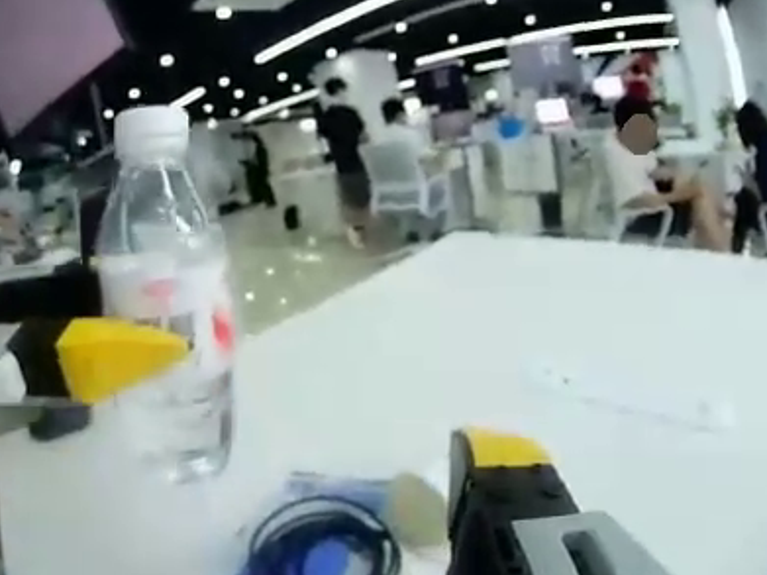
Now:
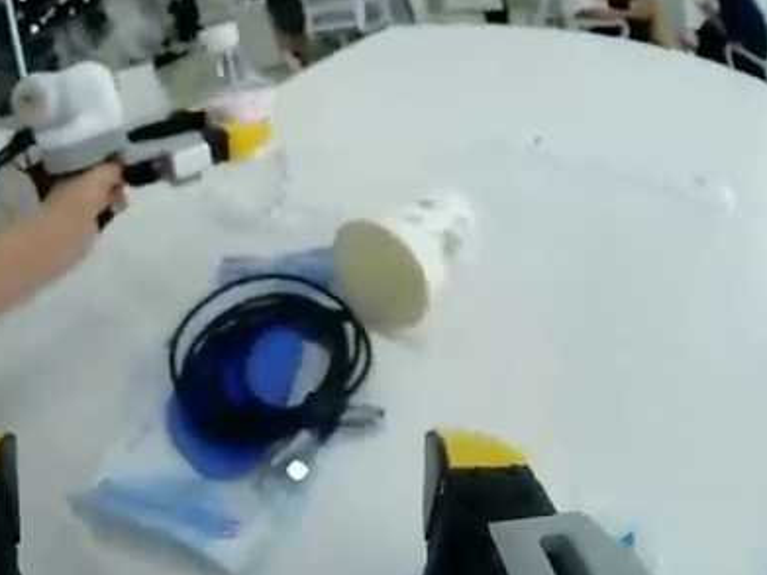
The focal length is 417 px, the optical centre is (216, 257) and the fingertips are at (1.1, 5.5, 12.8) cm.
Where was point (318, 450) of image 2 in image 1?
out of view
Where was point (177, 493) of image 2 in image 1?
out of view
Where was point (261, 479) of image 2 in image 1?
out of view
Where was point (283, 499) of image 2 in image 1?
out of view
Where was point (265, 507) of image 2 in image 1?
out of view
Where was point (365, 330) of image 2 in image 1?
[399, 547]
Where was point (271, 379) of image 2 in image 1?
out of view
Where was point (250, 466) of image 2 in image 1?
out of view
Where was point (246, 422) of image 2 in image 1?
out of view
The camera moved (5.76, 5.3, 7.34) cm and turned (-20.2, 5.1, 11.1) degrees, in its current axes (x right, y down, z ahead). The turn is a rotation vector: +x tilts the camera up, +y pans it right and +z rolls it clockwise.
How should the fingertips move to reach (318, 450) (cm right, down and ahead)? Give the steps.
In image 1: out of view, so can't triangulate
Depth: about 18.8 cm
Right of the camera: about 5.1 cm
Down from the camera: about 9.7 cm
Offset = (right, down, depth) - fingertips = (5.1, 9.7, 18.8) - (1.1, 5.5, 12.8) = (4.0, 4.2, 6.0) cm
Is that point where the fingertips would close? no
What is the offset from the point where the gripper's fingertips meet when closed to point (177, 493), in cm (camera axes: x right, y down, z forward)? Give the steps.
In image 1: out of view, so can't triangulate
Depth: about 19.0 cm
Right of the camera: about -2.0 cm
Down from the camera: about 12.2 cm
Offset = (right, down, depth) - fingertips = (-2.0, 12.2, 19.0) - (1.1, 5.5, 12.8) = (-3.1, 6.7, 6.2) cm
Is that point where the fingertips would close? no
